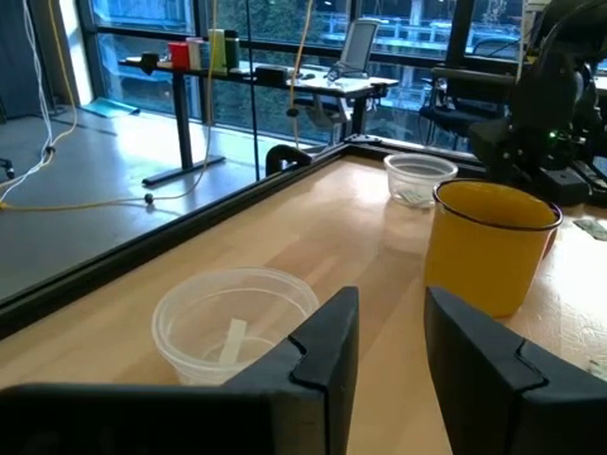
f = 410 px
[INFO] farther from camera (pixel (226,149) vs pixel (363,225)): Pixel (226,149).
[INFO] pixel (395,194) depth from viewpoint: 0.59 m.
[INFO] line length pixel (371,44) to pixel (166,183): 1.66 m.
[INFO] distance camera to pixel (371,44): 2.60 m.
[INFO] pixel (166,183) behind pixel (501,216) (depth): 2.52 m.
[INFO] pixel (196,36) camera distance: 3.74 m.
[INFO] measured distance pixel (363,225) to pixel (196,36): 3.78 m.
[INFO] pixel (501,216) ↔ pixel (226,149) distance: 3.40 m.
